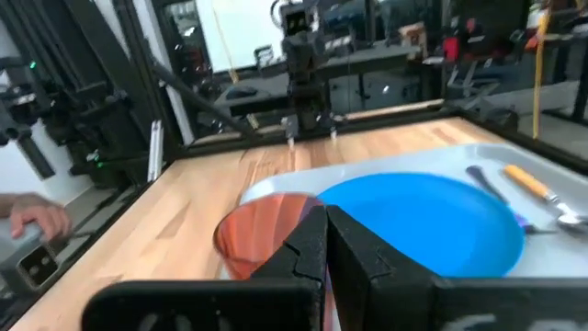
* **the spot at pixel <564, 189> distance from lens:** 0.38 m
* **nearer of the spot at pixel <560, 44> and the spot at pixel <81, 119>:** the spot at pixel <81, 119>
* **deeper object, the spot at pixel <142, 176> vs the spot at pixel <515, 130>:** the spot at pixel <142, 176>
* **distance from camera to the spot at pixel <220, 172>:** 0.65 m
* **estimated depth of the spot at pixel <231, 23>:** 2.82 m
* **distance from the spot at pixel <231, 23> to the spot at pixel <564, 189>:** 2.97 m
* **measured distance the spot at pixel <220, 172> to the spot at pixel <81, 119>:** 0.43 m
